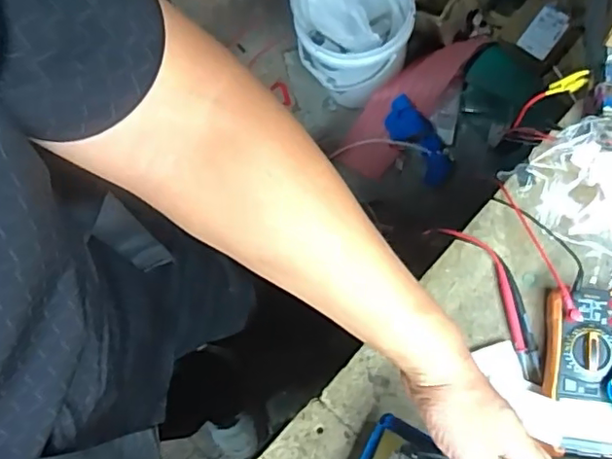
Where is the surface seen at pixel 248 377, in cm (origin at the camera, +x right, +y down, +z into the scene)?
(-12.0, 32.1, 125.2)

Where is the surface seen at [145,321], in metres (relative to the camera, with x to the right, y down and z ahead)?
(-0.151, 0.089, 0.570)

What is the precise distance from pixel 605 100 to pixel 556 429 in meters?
0.354

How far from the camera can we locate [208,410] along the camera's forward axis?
1.262 m

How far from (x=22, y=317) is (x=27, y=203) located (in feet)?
0.191

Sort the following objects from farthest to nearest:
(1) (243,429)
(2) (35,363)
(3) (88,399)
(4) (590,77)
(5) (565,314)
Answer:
(1) (243,429), (4) (590,77), (5) (565,314), (3) (88,399), (2) (35,363)

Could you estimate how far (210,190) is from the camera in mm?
316

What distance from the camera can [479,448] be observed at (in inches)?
15.20

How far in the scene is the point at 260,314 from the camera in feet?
4.075

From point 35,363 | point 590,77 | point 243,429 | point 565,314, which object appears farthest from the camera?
point 243,429

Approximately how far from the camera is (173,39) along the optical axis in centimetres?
28.8

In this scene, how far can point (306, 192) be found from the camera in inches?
12.86

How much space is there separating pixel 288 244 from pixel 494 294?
373 millimetres

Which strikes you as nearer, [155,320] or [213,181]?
[213,181]

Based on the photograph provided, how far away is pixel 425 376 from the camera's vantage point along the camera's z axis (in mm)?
399

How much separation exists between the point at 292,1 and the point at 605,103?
0.824 meters

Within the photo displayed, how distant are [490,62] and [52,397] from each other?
1.280 metres

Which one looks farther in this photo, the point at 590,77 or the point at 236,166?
the point at 590,77

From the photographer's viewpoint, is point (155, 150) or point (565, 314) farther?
point (565, 314)

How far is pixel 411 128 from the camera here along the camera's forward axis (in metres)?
1.398

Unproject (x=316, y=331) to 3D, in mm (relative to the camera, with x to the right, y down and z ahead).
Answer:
(25, 220, 1238)

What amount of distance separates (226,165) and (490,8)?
133.7 cm

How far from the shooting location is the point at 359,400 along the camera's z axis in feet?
2.026
